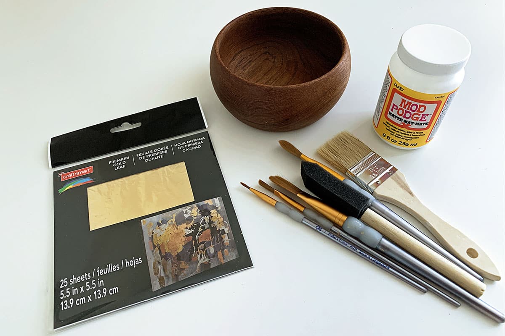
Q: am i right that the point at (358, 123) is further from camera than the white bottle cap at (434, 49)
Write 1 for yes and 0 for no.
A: 1
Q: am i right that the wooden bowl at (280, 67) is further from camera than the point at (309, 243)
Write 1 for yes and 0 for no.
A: 1
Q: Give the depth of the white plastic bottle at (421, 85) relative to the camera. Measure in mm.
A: 505 mm
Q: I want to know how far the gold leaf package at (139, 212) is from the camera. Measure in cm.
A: 55.0 cm
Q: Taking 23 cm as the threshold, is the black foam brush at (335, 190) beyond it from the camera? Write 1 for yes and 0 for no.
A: 1
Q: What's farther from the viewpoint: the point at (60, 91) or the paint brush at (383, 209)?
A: the point at (60, 91)
